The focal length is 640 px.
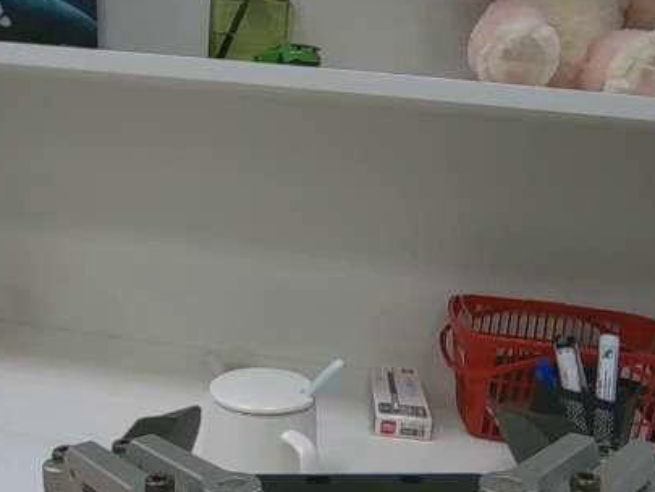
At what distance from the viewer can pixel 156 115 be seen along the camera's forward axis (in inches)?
31.18

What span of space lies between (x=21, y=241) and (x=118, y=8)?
0.327 m

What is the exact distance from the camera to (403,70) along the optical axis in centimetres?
72.7

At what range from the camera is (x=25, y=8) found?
0.676m

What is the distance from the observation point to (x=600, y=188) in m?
0.757

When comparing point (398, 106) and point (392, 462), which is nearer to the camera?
point (392, 462)

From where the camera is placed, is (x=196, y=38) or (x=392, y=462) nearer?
(x=392, y=462)

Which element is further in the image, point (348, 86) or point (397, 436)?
point (397, 436)

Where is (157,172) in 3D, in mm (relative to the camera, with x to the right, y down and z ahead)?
(-214, -92, 804)

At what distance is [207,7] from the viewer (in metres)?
0.765

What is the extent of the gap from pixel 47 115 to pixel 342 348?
477 mm

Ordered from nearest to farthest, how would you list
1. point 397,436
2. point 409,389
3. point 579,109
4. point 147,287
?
point 579,109 < point 397,436 < point 409,389 < point 147,287

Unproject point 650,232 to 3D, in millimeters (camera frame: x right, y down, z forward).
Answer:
(384, -16, 761)

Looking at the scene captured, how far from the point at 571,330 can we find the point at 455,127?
283 millimetres

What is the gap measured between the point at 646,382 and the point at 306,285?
397 mm

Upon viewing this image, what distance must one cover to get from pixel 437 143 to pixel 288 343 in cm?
31.3

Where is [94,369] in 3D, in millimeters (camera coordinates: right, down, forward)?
(-273, 145, 736)

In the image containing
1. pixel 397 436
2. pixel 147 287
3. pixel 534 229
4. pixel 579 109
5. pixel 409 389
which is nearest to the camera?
pixel 579 109

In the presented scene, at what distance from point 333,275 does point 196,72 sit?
34.4 centimetres

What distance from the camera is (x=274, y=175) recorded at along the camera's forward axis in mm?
790

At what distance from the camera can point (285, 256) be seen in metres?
0.806

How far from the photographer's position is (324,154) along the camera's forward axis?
0.780 m

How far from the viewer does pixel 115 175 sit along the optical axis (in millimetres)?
810
